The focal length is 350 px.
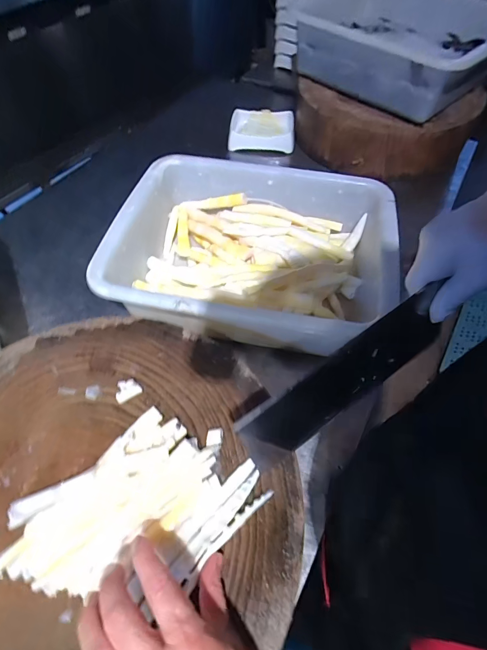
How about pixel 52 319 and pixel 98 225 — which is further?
pixel 98 225

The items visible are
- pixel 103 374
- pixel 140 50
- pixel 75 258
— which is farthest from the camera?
pixel 140 50

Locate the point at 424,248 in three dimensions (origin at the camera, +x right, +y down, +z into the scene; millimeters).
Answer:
(159, -67, 305)

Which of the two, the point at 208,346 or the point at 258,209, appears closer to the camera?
the point at 208,346

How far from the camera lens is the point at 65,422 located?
0.37 metres

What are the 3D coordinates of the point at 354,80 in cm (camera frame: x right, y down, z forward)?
(21.4, -47.1, 66.9)

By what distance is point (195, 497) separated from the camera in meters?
0.32

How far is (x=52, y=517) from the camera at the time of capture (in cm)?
29.6

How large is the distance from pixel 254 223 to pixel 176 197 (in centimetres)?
15.6

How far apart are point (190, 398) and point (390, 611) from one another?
24.4 cm

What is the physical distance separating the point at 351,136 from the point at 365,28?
0.865 feet

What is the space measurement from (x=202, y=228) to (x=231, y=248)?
7.2 cm

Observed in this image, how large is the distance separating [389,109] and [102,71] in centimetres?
97.2

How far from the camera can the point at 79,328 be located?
1.411 feet

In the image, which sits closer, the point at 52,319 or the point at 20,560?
the point at 20,560

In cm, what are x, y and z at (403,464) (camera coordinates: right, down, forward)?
(12.2, 10.6, 26.4)

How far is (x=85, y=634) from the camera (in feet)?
0.73

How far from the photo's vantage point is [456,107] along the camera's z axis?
69.3 cm

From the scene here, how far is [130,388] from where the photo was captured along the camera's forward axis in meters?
0.38

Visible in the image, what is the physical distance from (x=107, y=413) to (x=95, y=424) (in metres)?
0.01

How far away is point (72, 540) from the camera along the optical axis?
0.29 meters

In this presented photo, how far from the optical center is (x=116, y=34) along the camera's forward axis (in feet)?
3.28

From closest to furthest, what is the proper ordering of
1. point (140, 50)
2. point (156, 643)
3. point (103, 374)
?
1. point (156, 643)
2. point (103, 374)
3. point (140, 50)
